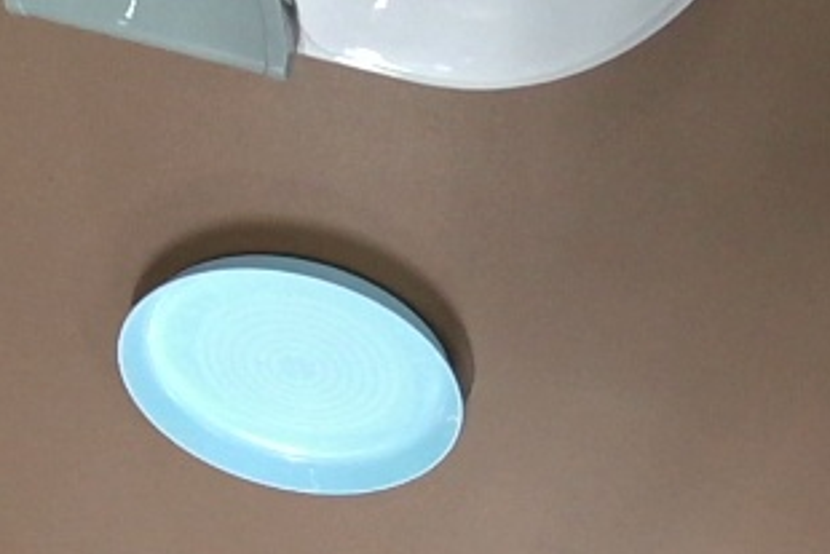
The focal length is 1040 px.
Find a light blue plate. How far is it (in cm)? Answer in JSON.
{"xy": [282, 370], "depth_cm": 56.1}
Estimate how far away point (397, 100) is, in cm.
42.4
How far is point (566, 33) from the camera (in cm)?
22.5
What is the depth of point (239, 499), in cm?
67.3
